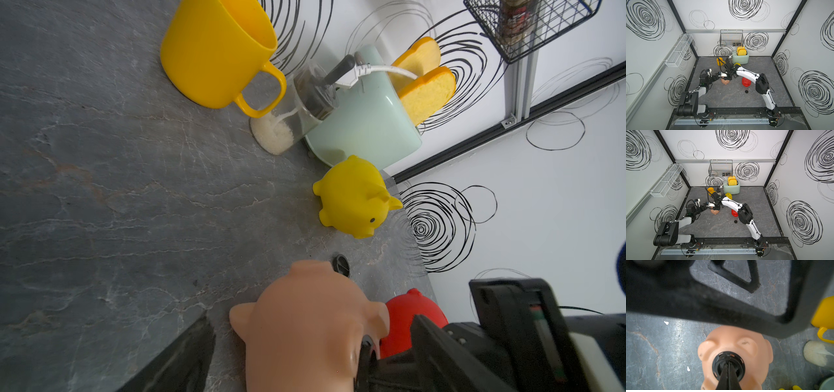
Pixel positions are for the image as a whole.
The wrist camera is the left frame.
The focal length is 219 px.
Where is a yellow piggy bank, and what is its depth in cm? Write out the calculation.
Location: (352, 197)
Edge pixels: (327, 171), (377, 228)
Size in the image = √((377 − 327)² + (228 − 171)²) = 76 px
Physical size ≈ 10.8 cm
Depth = focal length × physical size / size in the image = 219 × 10.8 / 76 = 31.1 cm
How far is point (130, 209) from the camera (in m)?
0.161
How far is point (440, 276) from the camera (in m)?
0.750
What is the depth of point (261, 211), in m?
0.260
